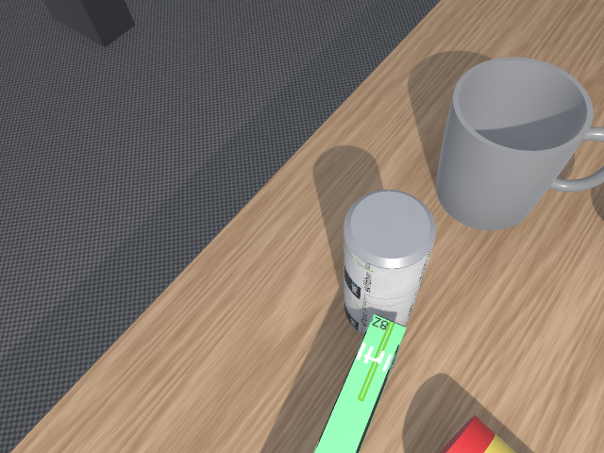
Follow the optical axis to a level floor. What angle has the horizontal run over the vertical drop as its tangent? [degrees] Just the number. 31
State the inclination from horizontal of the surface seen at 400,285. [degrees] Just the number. 90
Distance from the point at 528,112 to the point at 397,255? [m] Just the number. 0.221
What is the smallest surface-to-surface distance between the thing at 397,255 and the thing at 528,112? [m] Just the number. 0.078
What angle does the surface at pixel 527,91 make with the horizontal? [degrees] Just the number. 89
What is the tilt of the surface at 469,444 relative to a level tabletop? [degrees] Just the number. 12
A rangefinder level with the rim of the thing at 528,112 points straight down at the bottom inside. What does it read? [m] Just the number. 0.105
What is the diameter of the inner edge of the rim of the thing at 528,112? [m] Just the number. 0.087
